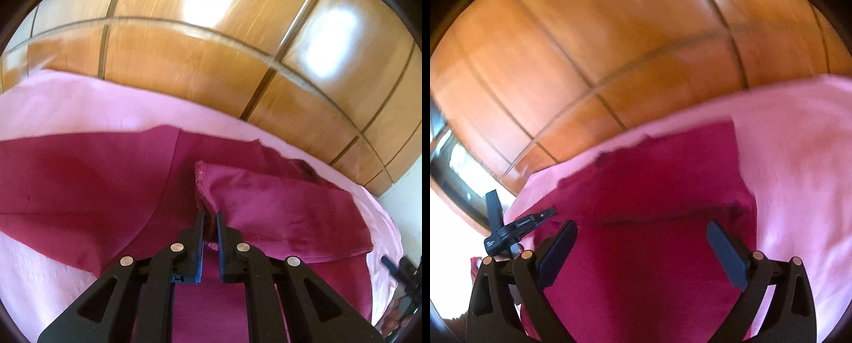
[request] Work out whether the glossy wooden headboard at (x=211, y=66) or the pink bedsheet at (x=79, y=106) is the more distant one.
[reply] glossy wooden headboard
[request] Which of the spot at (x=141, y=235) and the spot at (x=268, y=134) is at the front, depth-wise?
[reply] spot at (x=141, y=235)
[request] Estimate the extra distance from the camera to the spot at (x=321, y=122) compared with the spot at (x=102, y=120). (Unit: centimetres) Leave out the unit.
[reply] 18.3
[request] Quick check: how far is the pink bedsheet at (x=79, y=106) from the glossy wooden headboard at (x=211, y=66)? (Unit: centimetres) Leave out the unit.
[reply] 27.2
